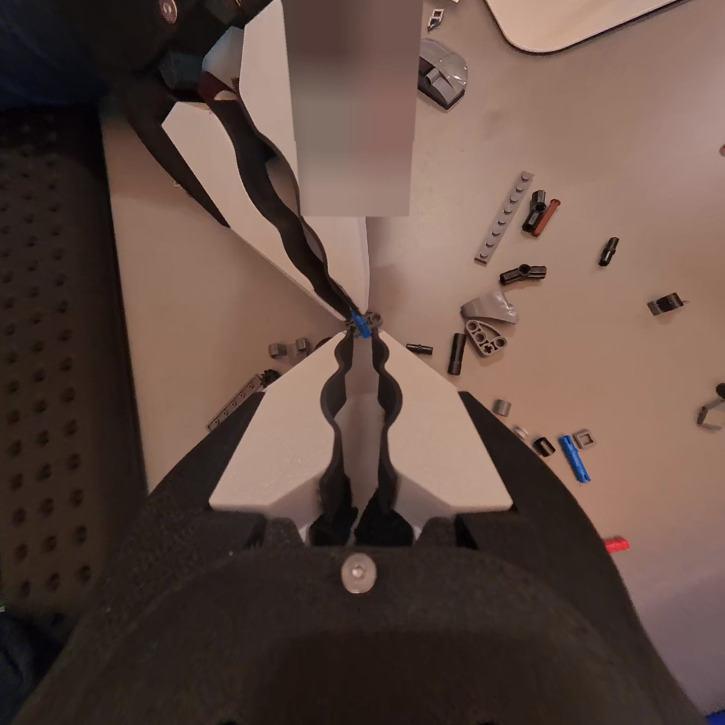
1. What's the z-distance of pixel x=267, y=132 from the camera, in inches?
About 4in.
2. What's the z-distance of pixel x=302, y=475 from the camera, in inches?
About 3in.
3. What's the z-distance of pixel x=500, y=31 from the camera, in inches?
About 8in.
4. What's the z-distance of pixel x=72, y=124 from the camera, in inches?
About 10in.
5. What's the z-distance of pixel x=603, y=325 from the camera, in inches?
About 7in.
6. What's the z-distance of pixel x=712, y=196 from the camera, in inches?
About 7in.
